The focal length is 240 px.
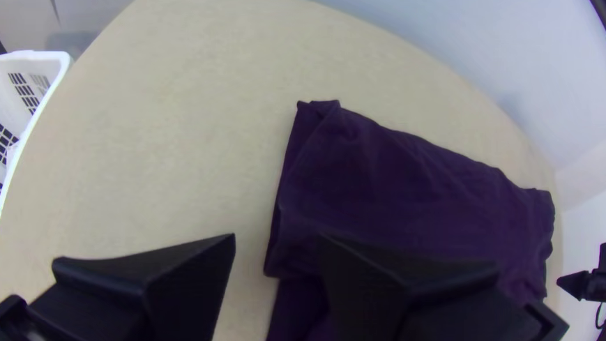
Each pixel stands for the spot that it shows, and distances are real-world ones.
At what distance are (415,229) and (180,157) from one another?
218mm

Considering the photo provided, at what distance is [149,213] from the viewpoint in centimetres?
15.3

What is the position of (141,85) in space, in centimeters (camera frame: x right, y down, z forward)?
(-15.6, -8.7, 18.8)

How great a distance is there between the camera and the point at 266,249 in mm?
169

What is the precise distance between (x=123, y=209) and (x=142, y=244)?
33 millimetres

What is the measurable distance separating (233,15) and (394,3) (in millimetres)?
264

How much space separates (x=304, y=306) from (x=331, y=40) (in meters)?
0.302

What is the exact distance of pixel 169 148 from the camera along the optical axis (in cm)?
17.6

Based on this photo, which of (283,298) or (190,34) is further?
(190,34)

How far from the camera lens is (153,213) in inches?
6.06

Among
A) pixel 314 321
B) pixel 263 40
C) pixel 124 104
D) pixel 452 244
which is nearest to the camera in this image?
pixel 314 321

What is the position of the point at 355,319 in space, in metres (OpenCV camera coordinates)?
(0.018, 0.046, 0.064)

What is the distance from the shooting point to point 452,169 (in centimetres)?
25.1

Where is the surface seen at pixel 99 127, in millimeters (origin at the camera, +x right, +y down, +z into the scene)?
(-187, -43, 161)

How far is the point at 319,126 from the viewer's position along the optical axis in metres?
0.208

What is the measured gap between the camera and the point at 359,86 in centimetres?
26.2

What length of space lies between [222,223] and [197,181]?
38 millimetres

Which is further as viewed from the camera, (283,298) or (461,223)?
(461,223)

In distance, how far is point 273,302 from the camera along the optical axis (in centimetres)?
15.7

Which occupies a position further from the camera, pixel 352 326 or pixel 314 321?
pixel 314 321

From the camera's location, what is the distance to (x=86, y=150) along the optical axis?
0.150 metres

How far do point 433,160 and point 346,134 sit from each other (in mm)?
122

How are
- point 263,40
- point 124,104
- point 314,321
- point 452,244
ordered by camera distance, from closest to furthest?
point 314,321, point 124,104, point 452,244, point 263,40
